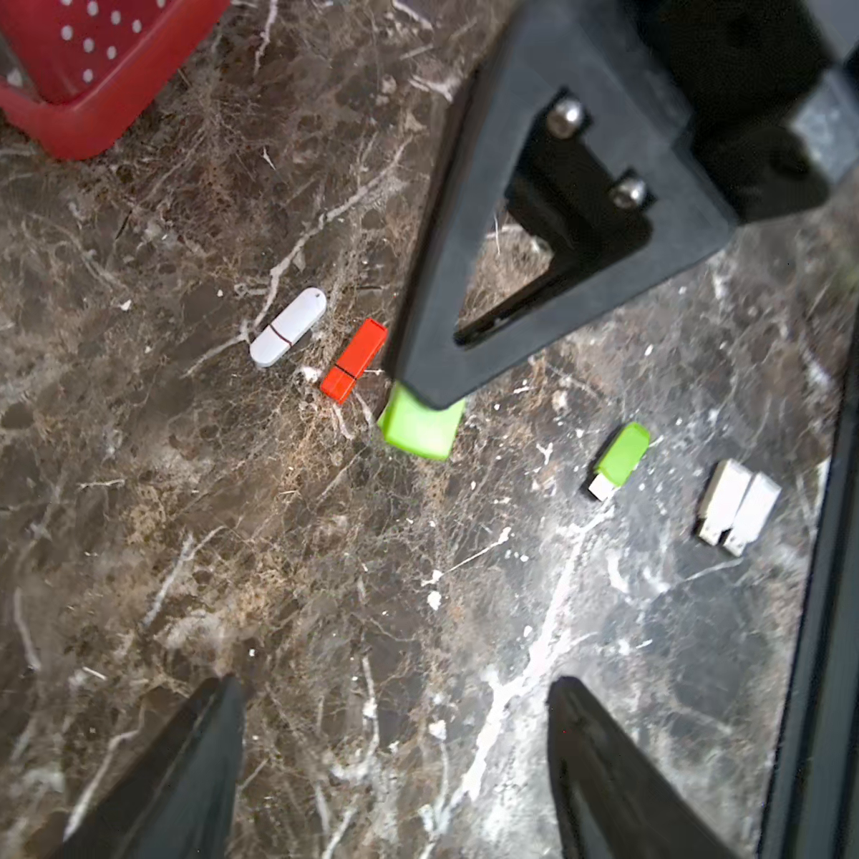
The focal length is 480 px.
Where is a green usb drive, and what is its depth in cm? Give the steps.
Position in the image: (419, 429)
Edges: (384, 409), (456, 433)
Apparent span = √((456 - 384)² + (433 - 409)²) = 76 px
Actual span ≈ 1.9 cm
Distance = focal length · actual span / apparent span = 480 · 1.9 / 76 = 12.0 cm
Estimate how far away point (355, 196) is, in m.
0.337
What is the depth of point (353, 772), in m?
0.256
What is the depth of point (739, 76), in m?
0.092
